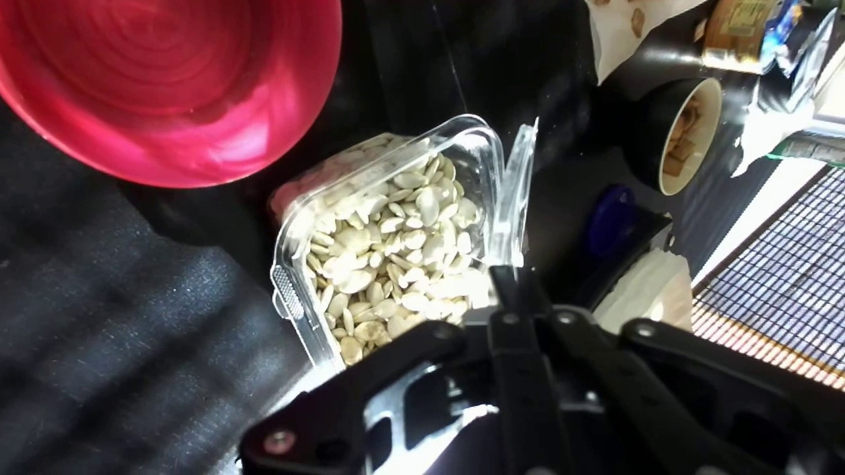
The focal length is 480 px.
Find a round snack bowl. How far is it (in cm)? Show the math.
Position in the image: (658, 109)
Endpoints: (648, 185), (690, 79)
Apparent span = sqrt((690 - 648)^2 + (185 - 79)^2) = 114 px
Real span ≈ 10.1 cm
Depth = focal length * real span / apparent span = 480 * 10.1 / 114 = 42.5 cm
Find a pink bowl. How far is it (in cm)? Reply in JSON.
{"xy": [171, 88], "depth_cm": 21.0}
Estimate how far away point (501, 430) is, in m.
0.080
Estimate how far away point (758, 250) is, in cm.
153.7
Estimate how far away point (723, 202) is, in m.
0.875
